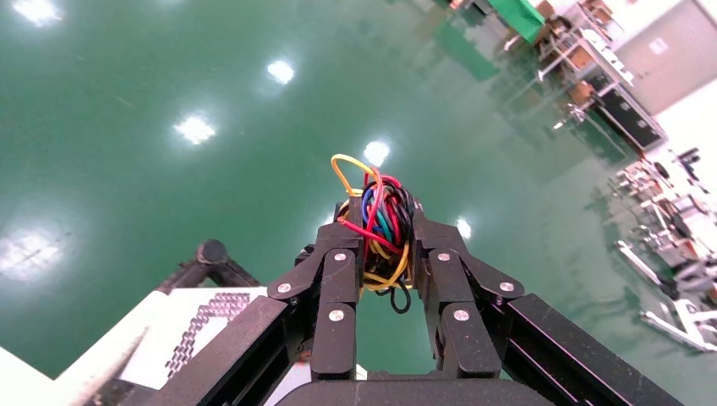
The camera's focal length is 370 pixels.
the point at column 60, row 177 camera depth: 1.10 meters
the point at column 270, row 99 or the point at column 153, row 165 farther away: the point at column 270, row 99
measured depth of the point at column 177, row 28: 1.70 meters
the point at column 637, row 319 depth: 3.25 meters
